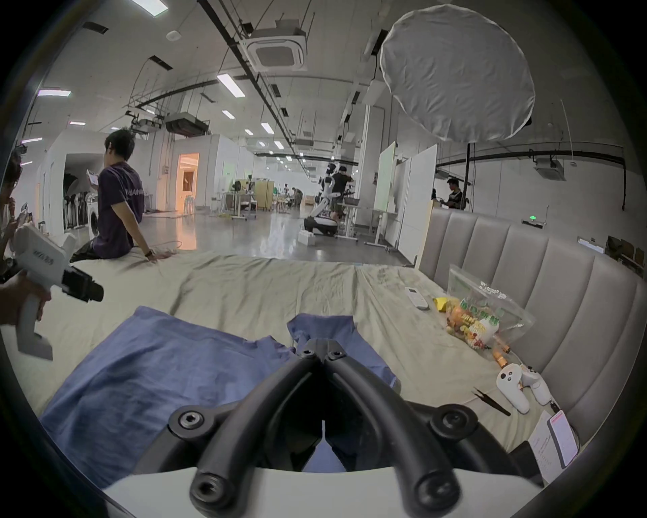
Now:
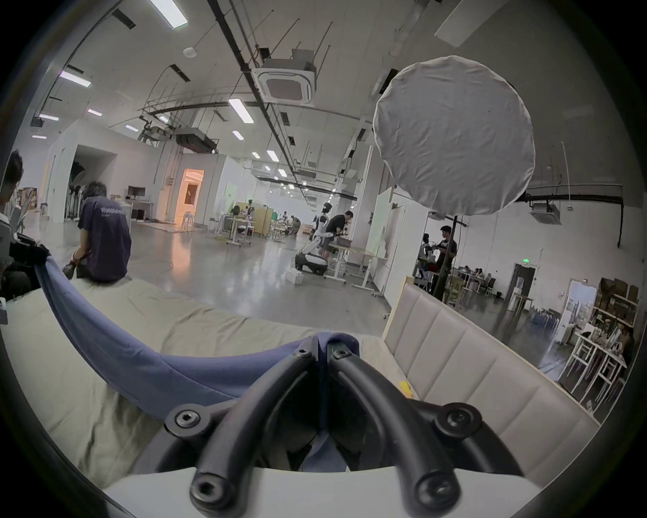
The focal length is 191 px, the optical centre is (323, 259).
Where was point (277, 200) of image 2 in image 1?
[275, 175]
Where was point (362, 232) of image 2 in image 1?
[368, 192]
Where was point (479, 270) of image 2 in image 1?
hidden
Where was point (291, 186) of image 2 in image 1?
[289, 158]
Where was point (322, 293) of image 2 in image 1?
[336, 251]
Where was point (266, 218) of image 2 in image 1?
[268, 191]
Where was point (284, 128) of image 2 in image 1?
[276, 99]
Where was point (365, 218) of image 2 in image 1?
[370, 178]
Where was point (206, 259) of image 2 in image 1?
[213, 237]
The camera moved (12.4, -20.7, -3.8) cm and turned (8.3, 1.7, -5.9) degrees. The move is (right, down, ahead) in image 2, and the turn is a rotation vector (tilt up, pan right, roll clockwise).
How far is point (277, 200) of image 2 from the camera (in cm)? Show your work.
In image 1: (275, 175)
Lens distortion: too large to triangulate
Depth ~ 681.8 cm
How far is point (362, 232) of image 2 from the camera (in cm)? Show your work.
In image 1: (368, 192)
Lens distortion: small
With the camera's turn undone = (368, 192) rotated by (-8.3, -1.7, 5.9) degrees = (365, 226)
Parallax in y = 226 - 232 = -6 px, too small to triangulate
Depth ~ 553.8 cm
